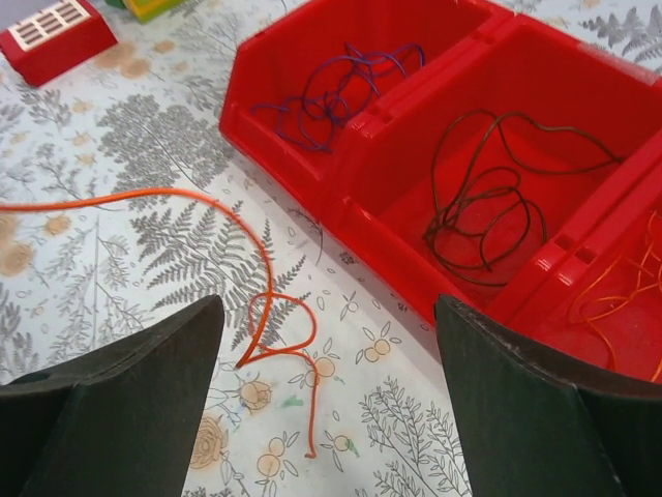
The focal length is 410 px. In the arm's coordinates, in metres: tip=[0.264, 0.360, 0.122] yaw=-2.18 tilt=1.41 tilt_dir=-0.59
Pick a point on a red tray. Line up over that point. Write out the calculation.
Red tray: at (528, 67)
Where the gripper would land: (351, 376)
Offset right in the image ≈ 0.125 m
Offset up in the image ≈ 0.177 m
Image right, in the arm's axes = (cos(yaw), sin(yaw)) = (cos(-2.18), sin(-2.18)) = (-0.572, -0.820)
Image up, in the arm's axes = (-sin(yaw), cos(yaw)) = (0.820, -0.572)
Move = offset right * image right + offset up * image up = 0.125 * (-0.572, -0.820) + 0.177 * (0.820, -0.572) = (0.074, -0.204) m
Goal = tip + move = (0.264, 0.360) + (0.074, -0.204) = (0.338, 0.156) m
Distance to move = sqrt(0.074^2 + (-0.204)^2) = 0.217 m
Lined up before the move (within 0.02 m)? 0.217 >= 0.02, so no
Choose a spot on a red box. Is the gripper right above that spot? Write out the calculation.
Red box: at (44, 57)
Where the gripper would land: (351, 376)
Offset right in the image ≈ -0.297 m
Offset up in the image ≈ 0.314 m
Image right, in the arm's axes = (cos(yaw), sin(yaw)) = (cos(-2.18), sin(-2.18)) = (-0.572, -0.820)
Image up, in the arm's axes = (-sin(yaw), cos(yaw)) = (0.820, -0.572)
Move = offset right * image right + offset up * image up = -0.297 * (-0.572, -0.820) + 0.314 * (0.820, -0.572) = (0.427, 0.064) m
Goal = tip + move = (0.264, 0.360) + (0.427, 0.064) = (0.691, 0.424) m
Distance to move = sqrt(0.427^2 + 0.064^2) = 0.432 m
Lined up (within 0.02 m)? 0.432 >= 0.02, so no
